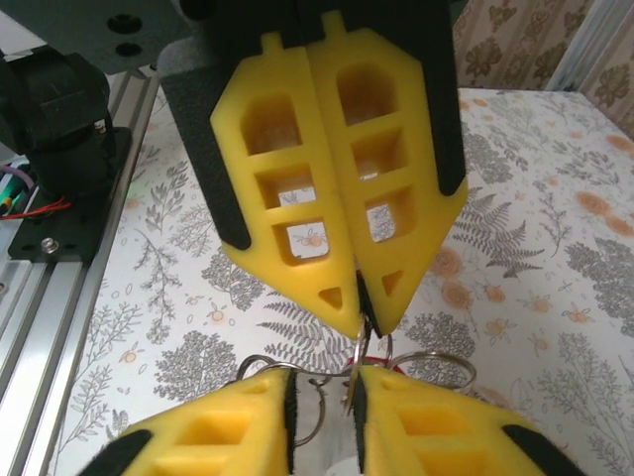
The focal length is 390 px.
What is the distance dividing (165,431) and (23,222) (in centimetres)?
39.4

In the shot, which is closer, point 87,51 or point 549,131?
point 87,51

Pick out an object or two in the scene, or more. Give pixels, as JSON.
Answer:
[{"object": "red key", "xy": [372, 361]}]

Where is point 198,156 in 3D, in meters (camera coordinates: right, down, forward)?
(-0.024, -0.016, 0.077)

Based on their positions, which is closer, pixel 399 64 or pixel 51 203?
pixel 399 64

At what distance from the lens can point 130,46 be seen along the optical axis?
86 mm

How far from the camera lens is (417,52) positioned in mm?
71

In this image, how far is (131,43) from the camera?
0.084 metres

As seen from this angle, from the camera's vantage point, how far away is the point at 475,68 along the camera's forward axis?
70.6 cm

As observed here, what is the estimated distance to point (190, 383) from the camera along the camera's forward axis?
28.8 centimetres

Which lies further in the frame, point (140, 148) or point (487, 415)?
point (140, 148)

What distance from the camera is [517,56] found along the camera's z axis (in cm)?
69.7

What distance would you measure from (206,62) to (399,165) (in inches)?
1.68

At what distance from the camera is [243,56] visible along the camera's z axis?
0.070 m

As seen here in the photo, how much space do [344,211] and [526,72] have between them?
81.0 centimetres

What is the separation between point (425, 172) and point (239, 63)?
0.041 meters

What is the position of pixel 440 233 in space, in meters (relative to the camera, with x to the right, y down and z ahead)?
(0.026, -0.001, 0.083)

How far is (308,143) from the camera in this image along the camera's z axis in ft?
0.244
